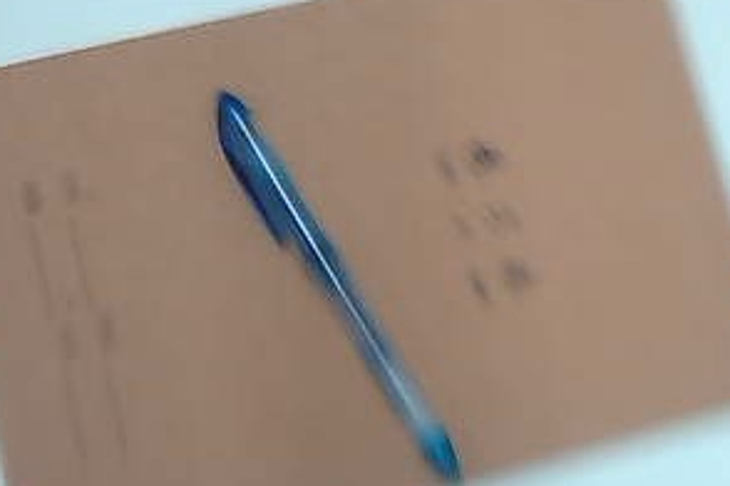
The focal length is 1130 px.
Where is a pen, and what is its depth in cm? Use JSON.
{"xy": [336, 286], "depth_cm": 37.5}
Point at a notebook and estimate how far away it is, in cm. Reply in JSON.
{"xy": [559, 132], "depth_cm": 39.3}
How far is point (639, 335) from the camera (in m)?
0.39
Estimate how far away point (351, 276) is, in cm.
37.7
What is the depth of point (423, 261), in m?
0.38
